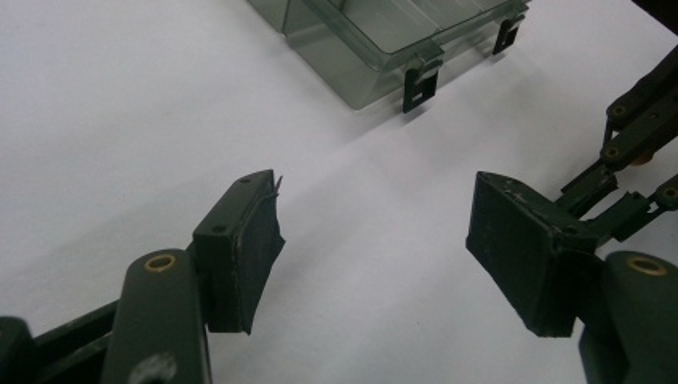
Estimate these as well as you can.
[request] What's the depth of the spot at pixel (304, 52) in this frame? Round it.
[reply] 8 inches
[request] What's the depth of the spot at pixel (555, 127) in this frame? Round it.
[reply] 10 inches
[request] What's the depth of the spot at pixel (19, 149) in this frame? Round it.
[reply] 5 inches
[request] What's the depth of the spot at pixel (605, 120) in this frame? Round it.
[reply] 11 inches
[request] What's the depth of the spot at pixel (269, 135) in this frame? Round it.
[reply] 7 inches
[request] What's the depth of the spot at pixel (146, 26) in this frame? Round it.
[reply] 7 inches
